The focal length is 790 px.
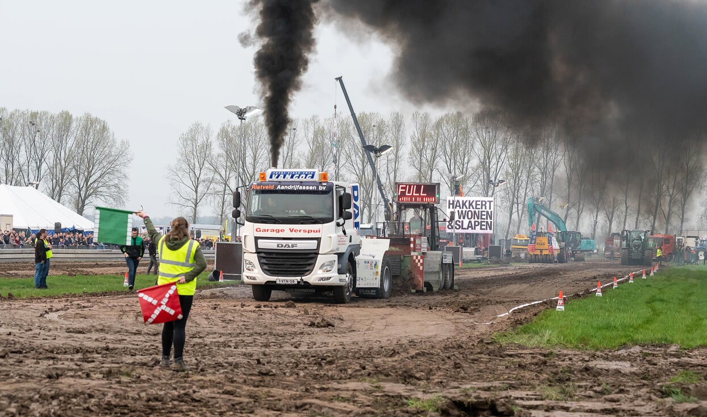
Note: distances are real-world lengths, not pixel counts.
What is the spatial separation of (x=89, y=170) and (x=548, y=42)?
6059 centimetres

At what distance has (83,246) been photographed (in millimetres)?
48580

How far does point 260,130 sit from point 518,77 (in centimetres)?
5132

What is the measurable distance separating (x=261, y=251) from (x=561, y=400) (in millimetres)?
12941

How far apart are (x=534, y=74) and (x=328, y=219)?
12.0 meters

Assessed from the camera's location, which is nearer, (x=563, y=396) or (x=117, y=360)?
(x=563, y=396)

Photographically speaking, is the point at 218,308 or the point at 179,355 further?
the point at 218,308

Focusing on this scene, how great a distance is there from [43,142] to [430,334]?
71581 millimetres

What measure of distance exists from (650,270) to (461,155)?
113ft

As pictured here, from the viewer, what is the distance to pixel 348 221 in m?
21.3

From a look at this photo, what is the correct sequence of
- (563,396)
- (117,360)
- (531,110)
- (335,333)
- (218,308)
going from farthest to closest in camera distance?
(531,110)
(218,308)
(335,333)
(117,360)
(563,396)

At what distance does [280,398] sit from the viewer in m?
7.57

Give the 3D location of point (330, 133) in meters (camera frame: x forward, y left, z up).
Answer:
(74.16, 2.19, 7.11)

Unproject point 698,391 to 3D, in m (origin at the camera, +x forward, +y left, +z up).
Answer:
(7.84, -3.47, -1.84)

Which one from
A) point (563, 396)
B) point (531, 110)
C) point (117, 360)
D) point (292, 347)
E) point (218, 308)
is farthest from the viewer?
point (531, 110)

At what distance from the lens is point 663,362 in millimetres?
10642

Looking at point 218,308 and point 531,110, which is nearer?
point 218,308

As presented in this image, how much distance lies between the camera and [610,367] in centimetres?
1019

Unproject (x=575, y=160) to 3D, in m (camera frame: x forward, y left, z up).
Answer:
(44.51, -12.67, 2.71)

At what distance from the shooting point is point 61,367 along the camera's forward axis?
29.3 ft

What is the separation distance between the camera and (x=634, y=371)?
9.81m

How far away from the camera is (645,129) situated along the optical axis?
1314 inches

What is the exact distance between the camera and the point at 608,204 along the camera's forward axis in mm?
59861
